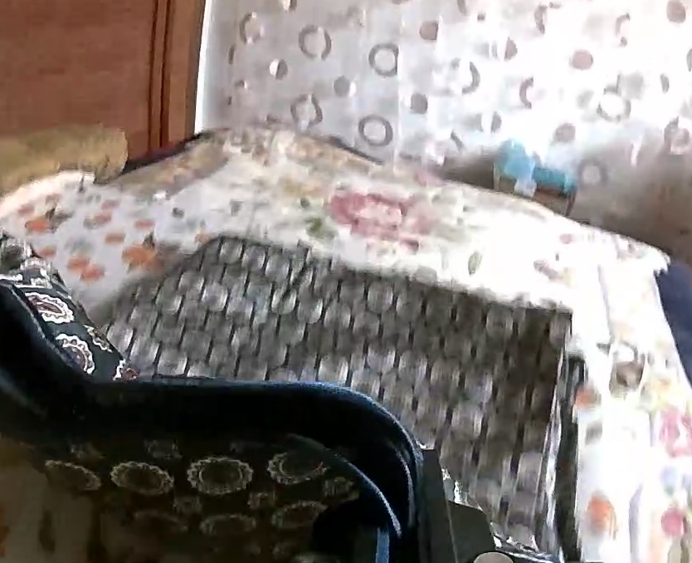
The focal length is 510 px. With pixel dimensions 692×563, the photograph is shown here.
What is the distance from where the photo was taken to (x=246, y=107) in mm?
2202

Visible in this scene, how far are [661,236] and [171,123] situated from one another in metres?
1.857

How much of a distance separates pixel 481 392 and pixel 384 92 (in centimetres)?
189.9

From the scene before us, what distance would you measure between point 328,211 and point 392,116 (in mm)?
975

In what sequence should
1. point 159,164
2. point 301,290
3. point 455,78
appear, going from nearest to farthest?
1. point 301,290
2. point 159,164
3. point 455,78

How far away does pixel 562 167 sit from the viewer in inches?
74.23

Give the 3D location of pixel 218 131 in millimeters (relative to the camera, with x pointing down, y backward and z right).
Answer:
(-451, -1485, -385)

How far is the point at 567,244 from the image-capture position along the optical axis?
1.232 m

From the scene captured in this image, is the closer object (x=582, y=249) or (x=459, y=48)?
(x=582, y=249)

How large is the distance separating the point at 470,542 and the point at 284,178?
129.9cm

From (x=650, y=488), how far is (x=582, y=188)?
1539mm

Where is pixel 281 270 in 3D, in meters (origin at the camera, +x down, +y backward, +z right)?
(-0.008, -0.360, -0.045)

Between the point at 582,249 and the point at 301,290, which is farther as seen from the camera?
the point at 582,249

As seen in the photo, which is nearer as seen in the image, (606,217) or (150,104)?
(150,104)

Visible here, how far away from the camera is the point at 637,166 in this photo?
176.8 centimetres

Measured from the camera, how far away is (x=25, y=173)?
454 mm

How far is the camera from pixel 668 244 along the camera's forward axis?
1.849 meters

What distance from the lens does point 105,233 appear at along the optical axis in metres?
0.440

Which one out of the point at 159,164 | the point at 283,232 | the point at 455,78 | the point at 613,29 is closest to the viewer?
the point at 283,232

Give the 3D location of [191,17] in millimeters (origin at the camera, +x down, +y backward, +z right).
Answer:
(-1141, -1967, -686)

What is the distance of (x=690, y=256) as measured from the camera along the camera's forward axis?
1837 mm

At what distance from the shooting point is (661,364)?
2.755 feet

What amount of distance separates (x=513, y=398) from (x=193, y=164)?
119.3 centimetres
